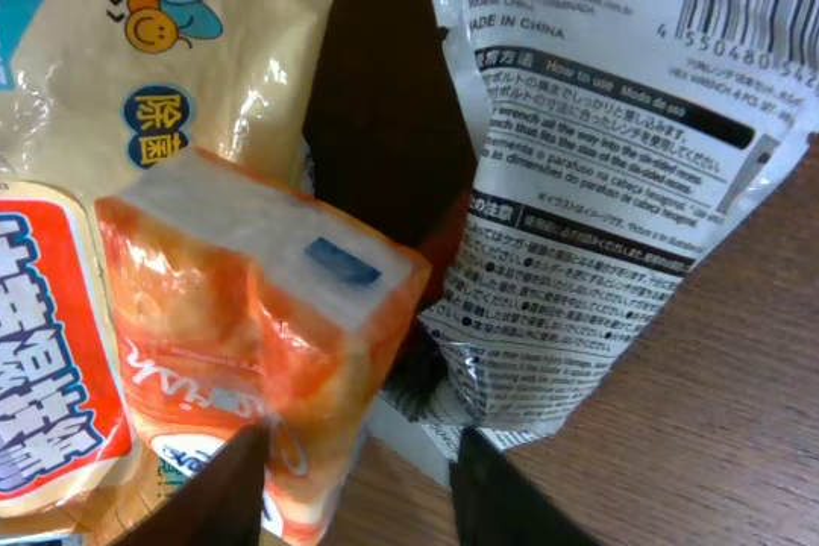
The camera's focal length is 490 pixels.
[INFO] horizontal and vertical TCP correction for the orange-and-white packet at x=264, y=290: 0.5 inches left, 1.5 inches up
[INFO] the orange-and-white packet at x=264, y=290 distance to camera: 2.8 inches
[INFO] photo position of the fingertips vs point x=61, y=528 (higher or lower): higher
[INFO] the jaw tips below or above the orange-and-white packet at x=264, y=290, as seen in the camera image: below
